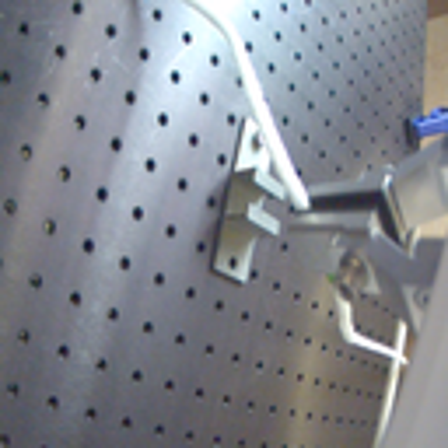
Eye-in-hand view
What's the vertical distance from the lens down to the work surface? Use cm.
It's 21.2 cm up.
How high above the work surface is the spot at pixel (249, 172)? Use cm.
Its height is 2.0 cm.
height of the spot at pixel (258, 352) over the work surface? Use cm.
Its height is 0.0 cm.
